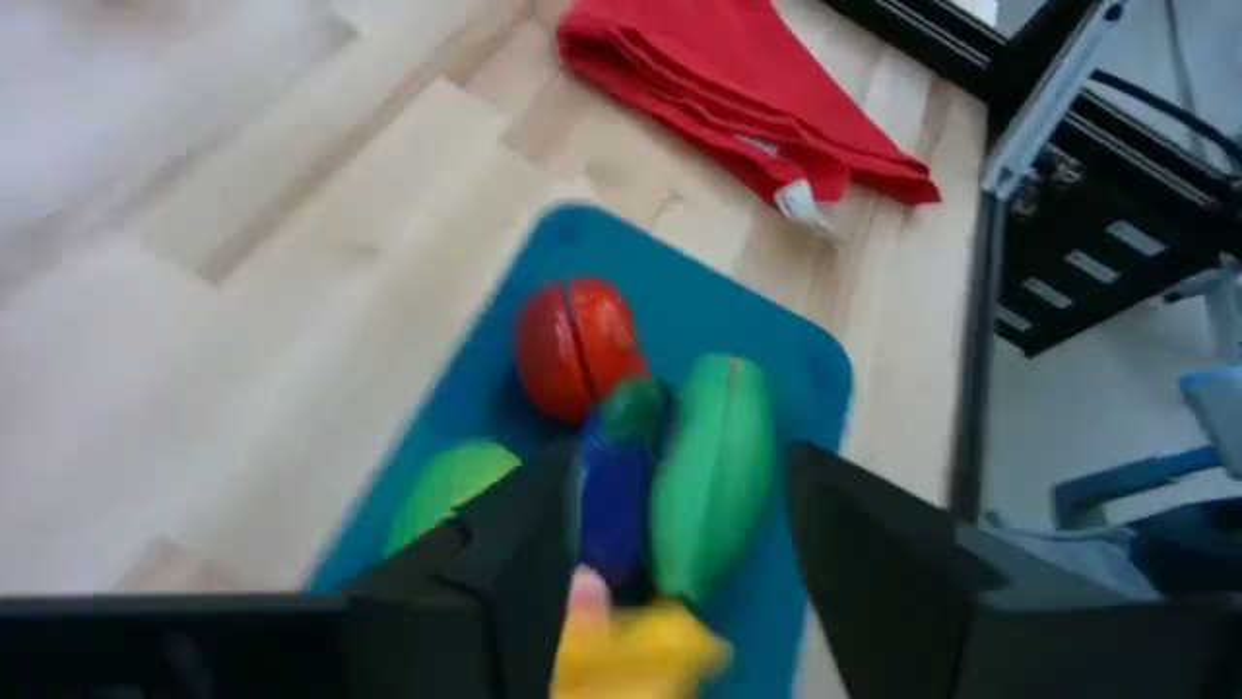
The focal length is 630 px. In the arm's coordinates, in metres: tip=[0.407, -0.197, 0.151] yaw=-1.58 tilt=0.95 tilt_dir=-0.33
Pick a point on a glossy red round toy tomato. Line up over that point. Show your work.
Glossy red round toy tomato: at (579, 356)
Going straight down, the gripper lands at: (494, 598)
Offset right in the image ≈ 0.009 m
Offset up in the image ≈ 0.072 m
Image right, in the arm's axes = (cos(yaw), sin(yaw)) = (cos(-1.58), sin(-1.58)) = (-0.009, -1.000)
Image up, in the arm's axes = (-sin(yaw), cos(yaw)) = (1.000, -0.009)
Move = offset right * image right + offset up * image up = 0.009 * (-0.009, -1.000) + 0.072 * (1.000, -0.009) = (0.072, -0.010) m
Goal = tip + move = (0.407, -0.197) + (0.072, -0.010) = (0.479, -0.207) m
Distance to move = sqrt(0.072^2 + (-0.010)^2) = 0.073 m
Already lined up (within 0.02 m)? 0.073 >= 0.02, so no
